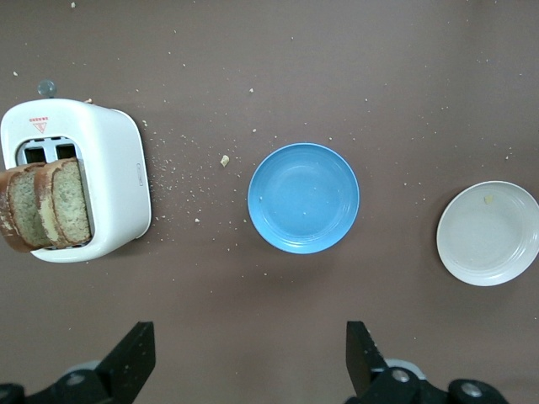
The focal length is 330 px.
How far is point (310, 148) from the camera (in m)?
0.570
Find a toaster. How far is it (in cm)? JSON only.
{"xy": [51, 130], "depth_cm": 42.2}
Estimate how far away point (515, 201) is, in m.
0.585
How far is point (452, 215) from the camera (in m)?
0.595
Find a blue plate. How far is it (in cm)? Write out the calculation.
Pixel: (304, 188)
Endpoints: (264, 159), (342, 237)
Apparent size = √((342 − 264)² + (237 − 159)²) = 110 px
Actual size ≈ 19.6 cm
Depth = focal length × actual size ÷ apparent size = 330 × 19.6 ÷ 110 = 58.8 cm
